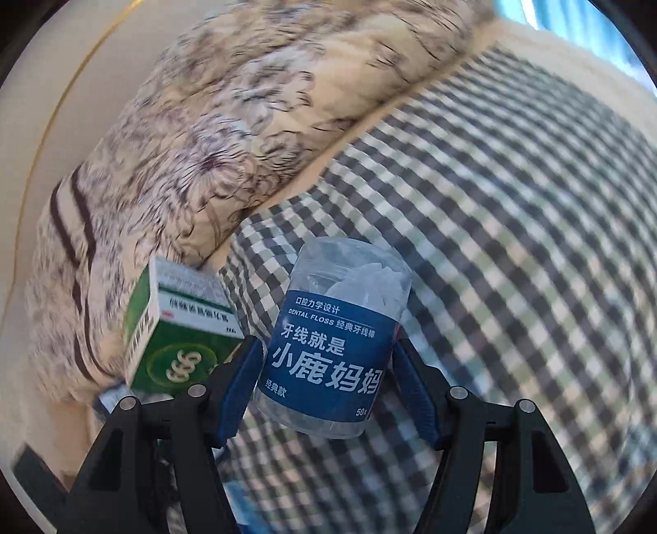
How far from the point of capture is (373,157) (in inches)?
6.74

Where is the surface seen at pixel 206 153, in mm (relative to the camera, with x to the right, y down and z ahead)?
(-116, -117, 201)

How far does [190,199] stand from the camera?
202mm

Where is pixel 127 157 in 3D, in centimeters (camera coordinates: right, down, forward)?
(-42.6, -25.1, 36.5)

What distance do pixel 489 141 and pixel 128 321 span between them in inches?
12.21

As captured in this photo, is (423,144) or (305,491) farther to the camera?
(423,144)

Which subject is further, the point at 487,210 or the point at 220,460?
the point at 220,460

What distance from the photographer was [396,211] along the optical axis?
0.492ft

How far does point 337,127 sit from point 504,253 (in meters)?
0.16

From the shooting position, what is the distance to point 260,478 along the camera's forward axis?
140 mm

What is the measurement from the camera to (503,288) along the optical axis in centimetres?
10.6

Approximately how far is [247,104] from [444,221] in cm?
20.5

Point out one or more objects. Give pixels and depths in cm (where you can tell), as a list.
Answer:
- green box (181, 329): 14.2 cm
- clear dental floss jar (333, 345)

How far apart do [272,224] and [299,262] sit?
0.09 meters

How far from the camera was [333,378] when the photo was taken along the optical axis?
9.4 centimetres

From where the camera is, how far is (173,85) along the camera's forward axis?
1.006 feet

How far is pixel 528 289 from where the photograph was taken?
0.322 ft

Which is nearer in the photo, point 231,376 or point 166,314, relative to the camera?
point 231,376
